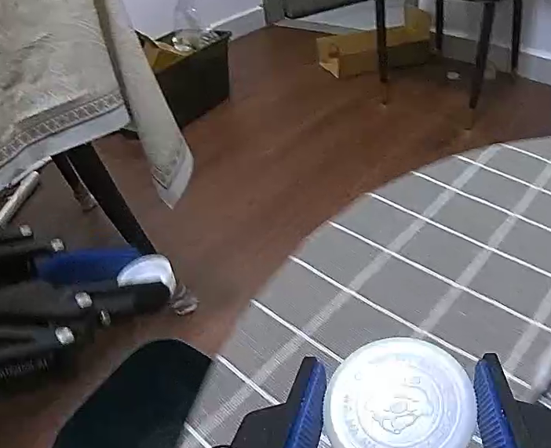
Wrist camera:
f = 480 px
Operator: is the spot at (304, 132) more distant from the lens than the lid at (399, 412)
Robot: yes
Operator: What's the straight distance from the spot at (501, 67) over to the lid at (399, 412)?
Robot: Estimated: 1.74 m.
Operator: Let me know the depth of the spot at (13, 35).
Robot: Close to 0.48 m.
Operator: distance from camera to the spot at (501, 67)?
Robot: I'd estimate 1.54 m.
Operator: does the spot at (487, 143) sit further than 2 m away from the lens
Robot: no
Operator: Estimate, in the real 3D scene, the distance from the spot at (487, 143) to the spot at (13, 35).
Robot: About 1.16 m, straight-line.
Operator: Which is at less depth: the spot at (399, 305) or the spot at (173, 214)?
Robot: The spot at (399, 305) sits closer.
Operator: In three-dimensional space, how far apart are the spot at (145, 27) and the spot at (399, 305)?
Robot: Looks like 1.98 m.
